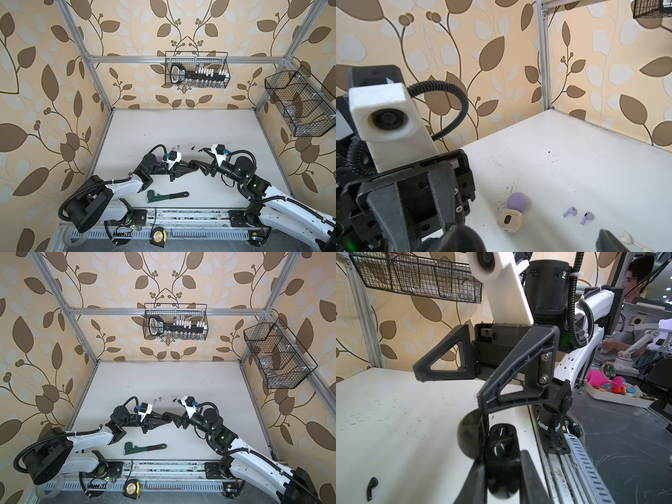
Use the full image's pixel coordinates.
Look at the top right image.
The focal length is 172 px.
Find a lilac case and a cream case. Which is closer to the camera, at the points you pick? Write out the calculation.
Lilac case: pixel (518, 201), depth: about 40.5 cm
Cream case: pixel (511, 220), depth: about 36.3 cm
Depths: 36.3 < 40.5
Closer: cream case
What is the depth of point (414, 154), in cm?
16.3
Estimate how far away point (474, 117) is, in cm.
74.8
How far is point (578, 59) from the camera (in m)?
0.695
